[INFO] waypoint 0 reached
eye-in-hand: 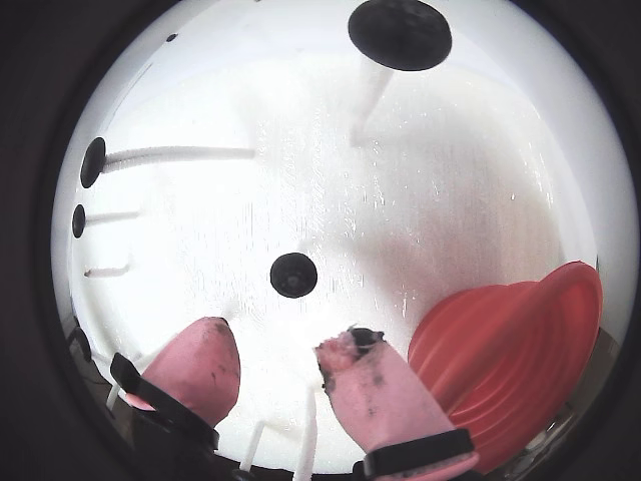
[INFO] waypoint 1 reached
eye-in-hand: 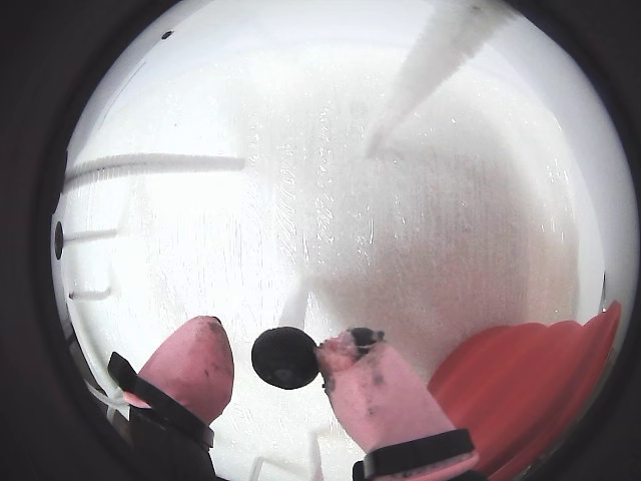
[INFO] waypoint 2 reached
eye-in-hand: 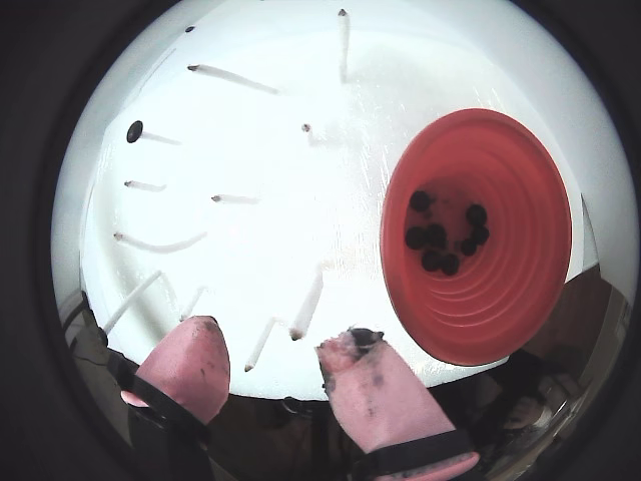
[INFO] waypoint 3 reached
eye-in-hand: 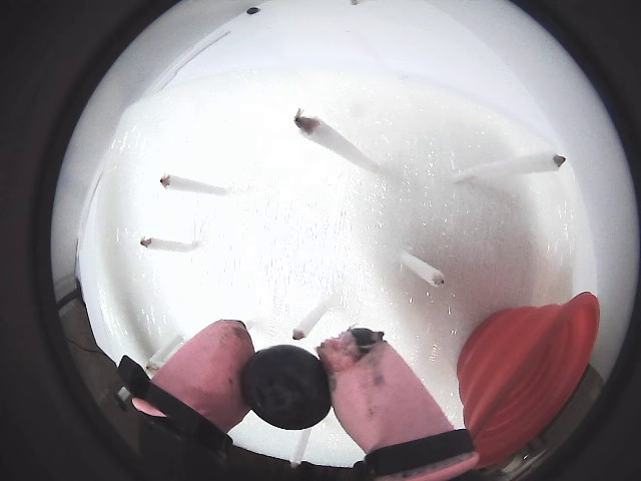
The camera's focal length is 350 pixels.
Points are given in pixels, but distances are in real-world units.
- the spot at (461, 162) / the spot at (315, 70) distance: 0.076 m
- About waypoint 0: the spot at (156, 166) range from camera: 0.149 m
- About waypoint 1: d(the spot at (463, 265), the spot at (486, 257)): 0.010 m
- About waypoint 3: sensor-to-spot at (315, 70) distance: 0.154 m
